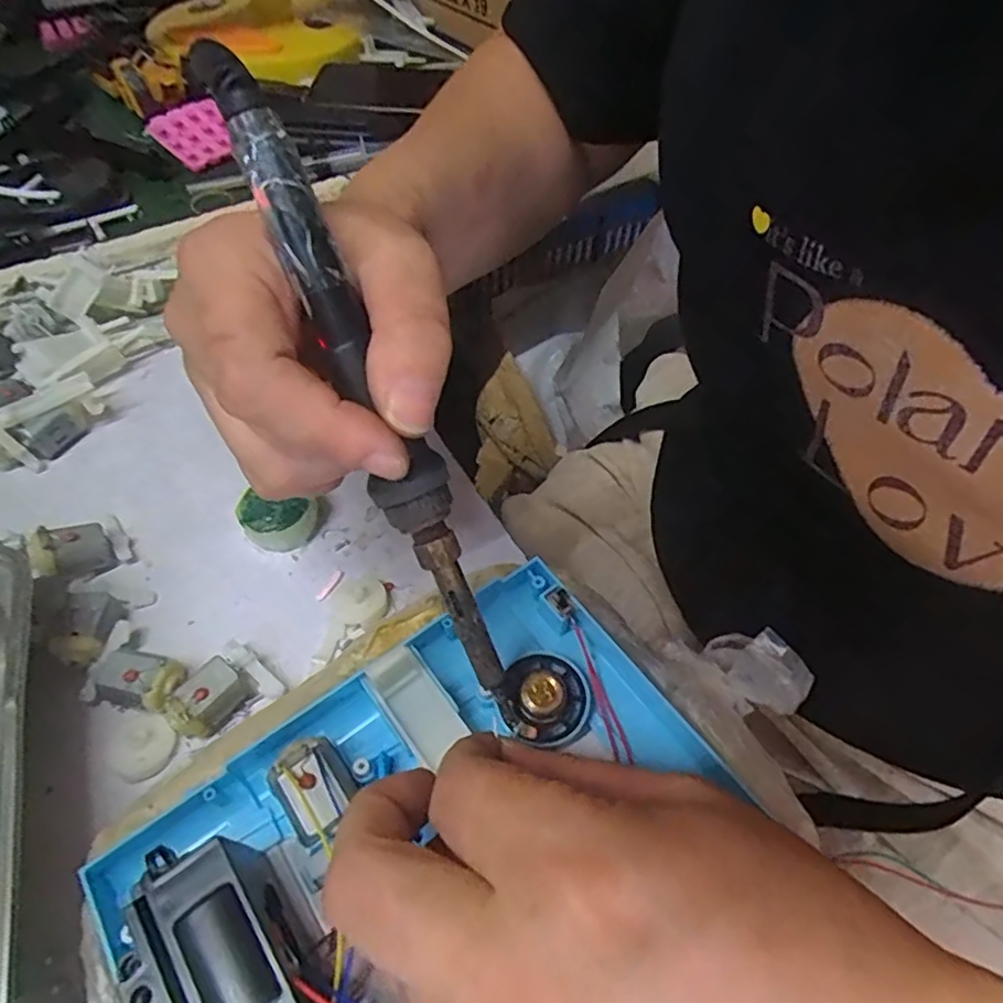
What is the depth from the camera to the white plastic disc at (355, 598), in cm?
27.4
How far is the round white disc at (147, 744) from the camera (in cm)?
23.7
